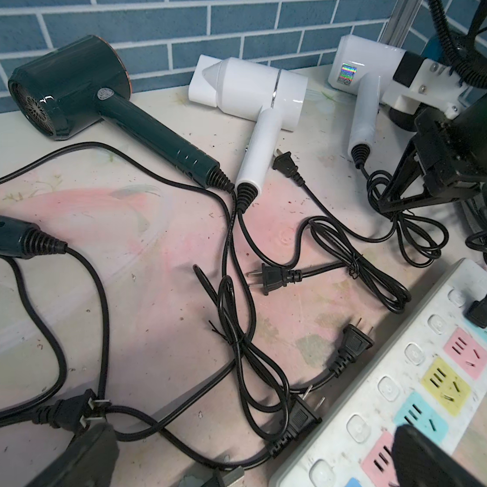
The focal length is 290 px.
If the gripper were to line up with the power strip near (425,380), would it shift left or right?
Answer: Right
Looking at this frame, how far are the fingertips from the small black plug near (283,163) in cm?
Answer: Approx. 32.5 centimetres
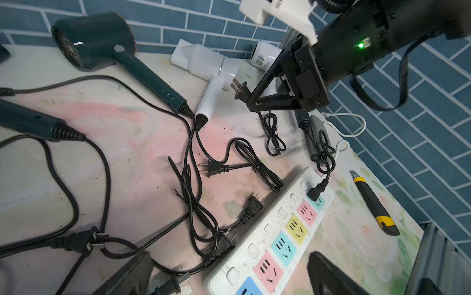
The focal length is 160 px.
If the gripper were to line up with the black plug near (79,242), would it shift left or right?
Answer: Left
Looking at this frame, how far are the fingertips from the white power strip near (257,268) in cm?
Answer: Approx. 15.3 centimetres
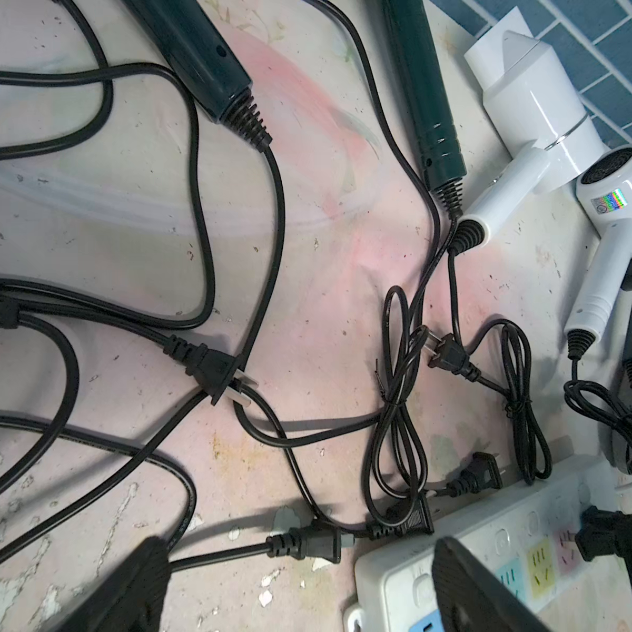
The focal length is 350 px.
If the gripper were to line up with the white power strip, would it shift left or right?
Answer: Right
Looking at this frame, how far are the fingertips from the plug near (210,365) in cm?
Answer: Approx. 10.9 centimetres
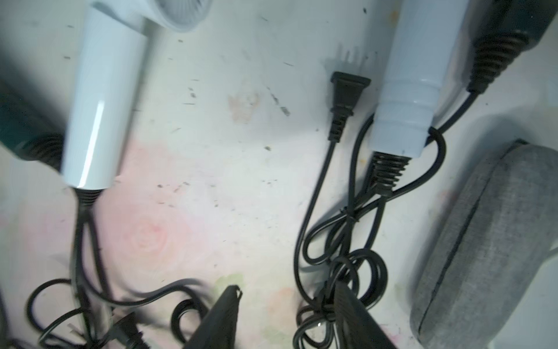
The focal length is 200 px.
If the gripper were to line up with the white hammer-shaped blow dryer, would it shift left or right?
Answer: Left
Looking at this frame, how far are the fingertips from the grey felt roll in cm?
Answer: Approx. 14.6 centimetres
